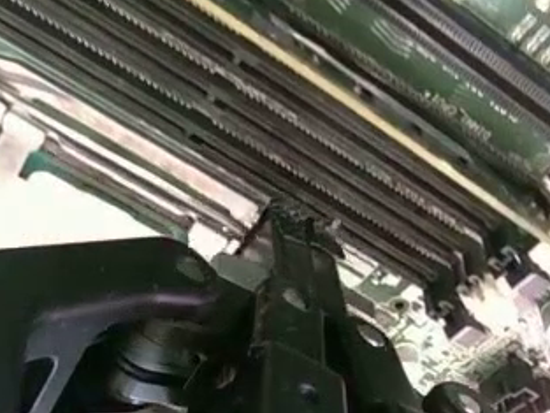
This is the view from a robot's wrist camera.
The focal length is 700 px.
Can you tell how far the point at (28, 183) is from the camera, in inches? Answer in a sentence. From the viewpoint of this photo, the point at (28, 183) is 6.4 in away.
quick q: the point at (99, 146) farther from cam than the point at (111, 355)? yes
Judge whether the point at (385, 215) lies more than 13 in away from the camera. no
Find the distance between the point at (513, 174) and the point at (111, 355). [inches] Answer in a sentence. The point at (111, 355) lies at a distance from the point at (513, 174) of about 4.0 in.
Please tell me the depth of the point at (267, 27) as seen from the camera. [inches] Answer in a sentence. Looking through the camera, the point at (267, 27) is about 5.7 in away.
